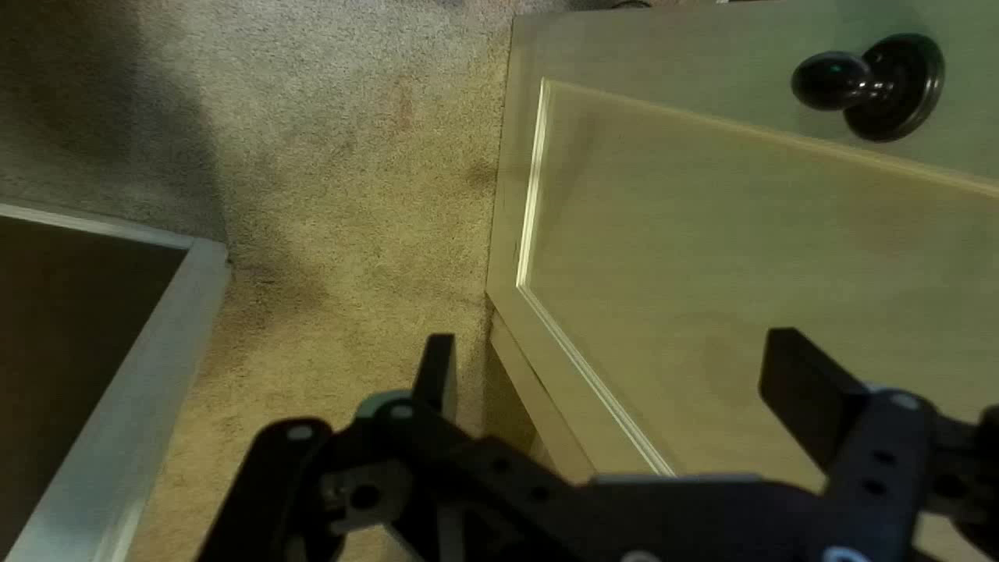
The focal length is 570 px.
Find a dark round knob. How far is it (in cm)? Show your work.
Location: (833, 83)
Edges: (828, 51), (847, 107)
Apparent size = sqrt((847 - 828)**2 + (107 - 51)**2) = 59 px
True size ~ 3.8 cm
Distance = focal length * true size / apparent size = 570 * 3.8 / 59 = 36.7 cm
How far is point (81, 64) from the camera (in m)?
1.009
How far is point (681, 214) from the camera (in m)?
0.649
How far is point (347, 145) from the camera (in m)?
1.195
